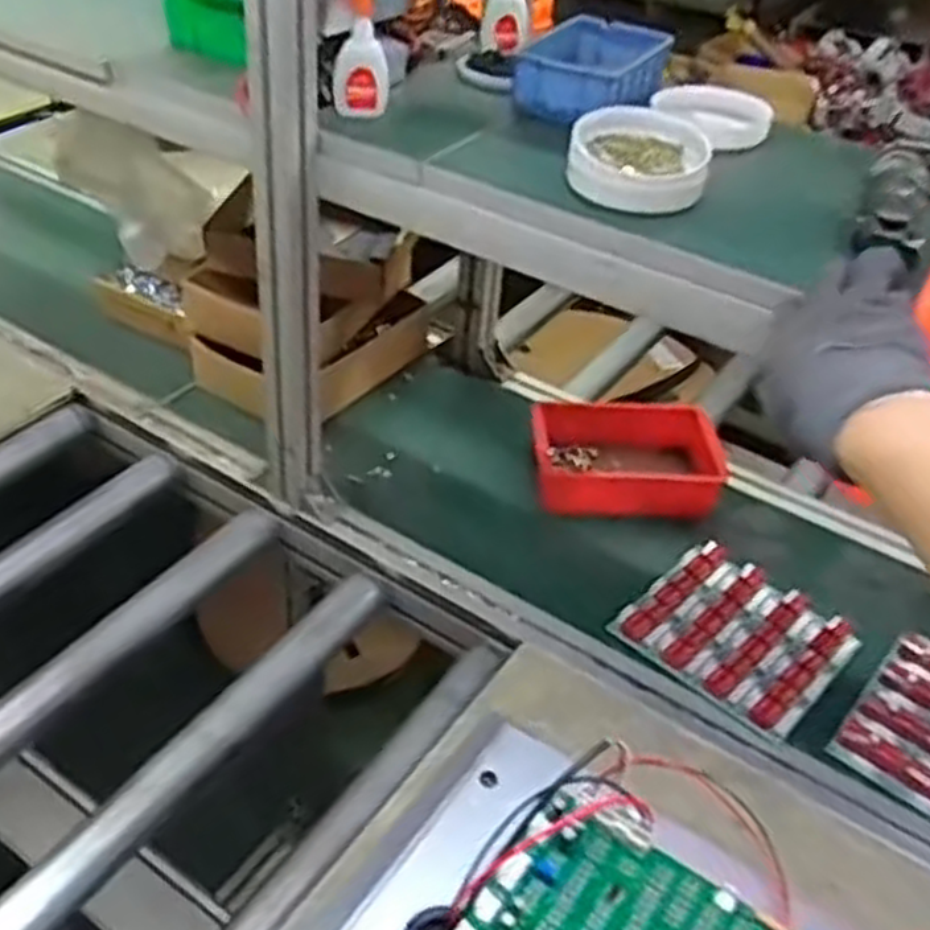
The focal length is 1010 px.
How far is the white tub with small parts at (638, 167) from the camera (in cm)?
78.7
